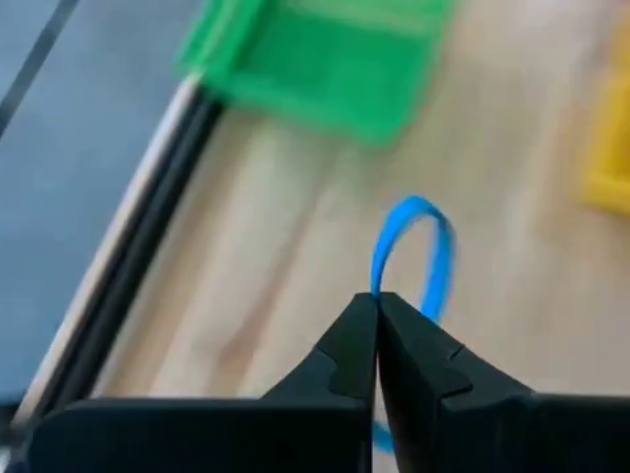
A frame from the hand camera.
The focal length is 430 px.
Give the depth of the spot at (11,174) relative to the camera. around 146.0 cm
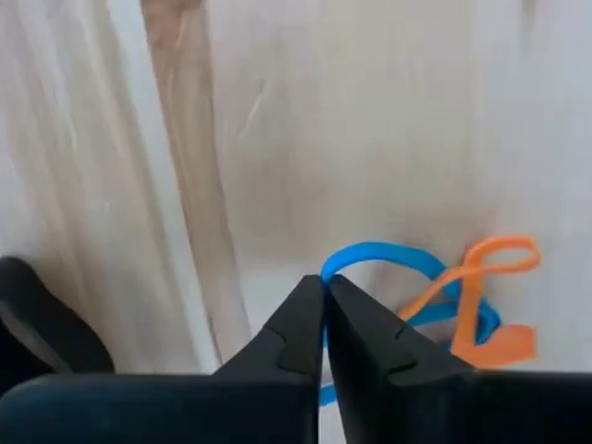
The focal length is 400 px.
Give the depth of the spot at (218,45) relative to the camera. around 10.5 cm
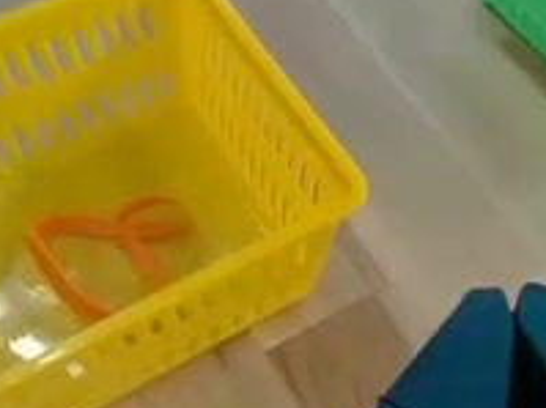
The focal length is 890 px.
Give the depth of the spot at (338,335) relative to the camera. around 27.0 cm
